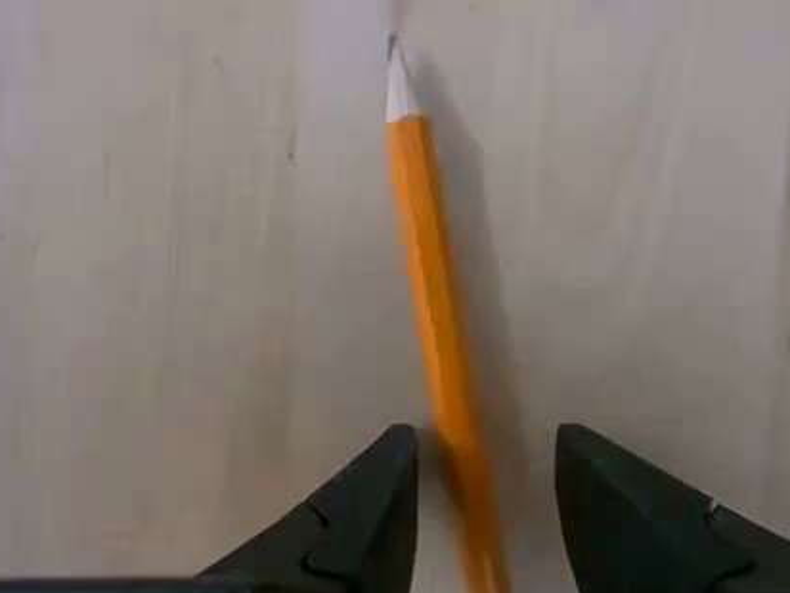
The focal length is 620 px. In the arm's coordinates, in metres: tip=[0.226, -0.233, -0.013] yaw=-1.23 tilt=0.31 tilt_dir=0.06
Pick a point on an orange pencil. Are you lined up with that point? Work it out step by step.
Orange pencil: pixel (410, 150)
Spot straight below the gripper: (494, 451)
Error right in the picture ≈ -0.015 m
Error up in the picture ≈ 0.053 m
Picture right, in the arm's axes = (cos(yaw), sin(yaw)) = (cos(-1.23), sin(-1.23)) = (0.334, -0.942)
Picture up, in the arm's axes = (-sin(yaw), cos(yaw)) = (0.942, 0.334)
Move = error right × picture right + error up × picture up = -0.015 × (0.334, -0.942) + 0.053 × (0.942, 0.334) = (0.045, 0.032) m
Goal = tip + move = (0.226, -0.233) + (0.045, 0.032) = (0.271, -0.201) m
Length of the move = √(0.045² + 0.032²) = 0.055 m
Lined up (within 0.02 m)? 0.055 ≥ 0.02, so no
